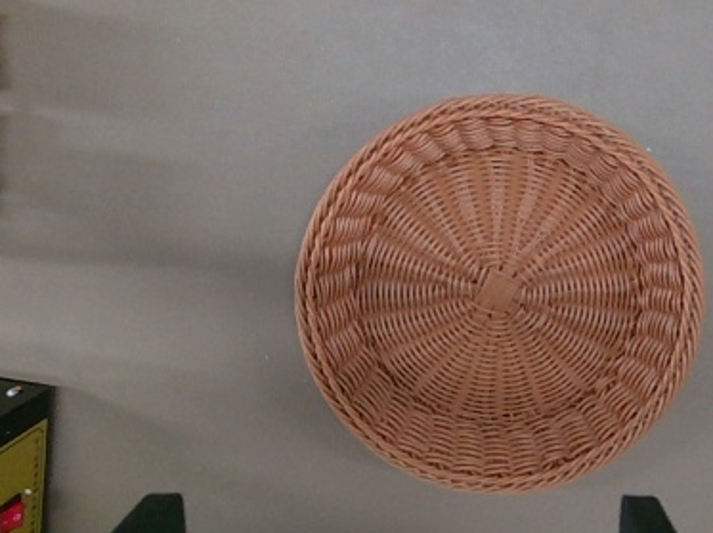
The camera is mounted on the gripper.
Operator: gripper axis vs the rough woven wicker basket at (497, 291): inside 3cm?
Robot: No
Operator: Does the TCP fall short of the rough woven wicker basket at (497, 291) after 100cm along its heading?
Robot: No
